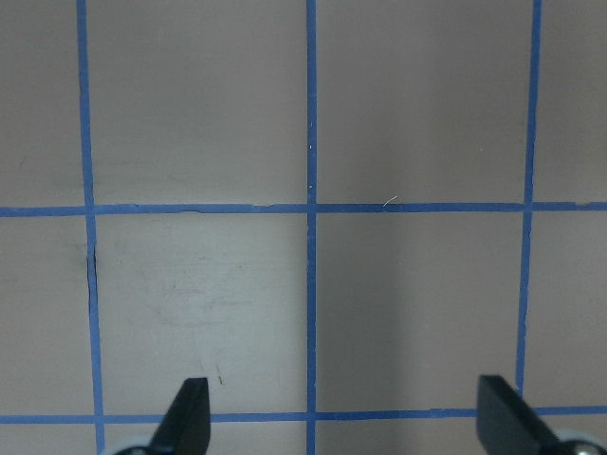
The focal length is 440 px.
> Tell me the distance from the camera to point <281, 99>. Roughly is fine.
Roughly 47cm
> Report the depth value at point <483, 142>. Roughly is fine.
Roughly 48cm
> What is the distance between the camera and point <571, 70>? Roughly is fine.
Roughly 48cm
> what is distance of point <340, 42> to the camera
Roughly is fine.
Roughly 47cm
> what is distance of point <557, 323> to the camera
Roughly is fine.
Roughly 50cm
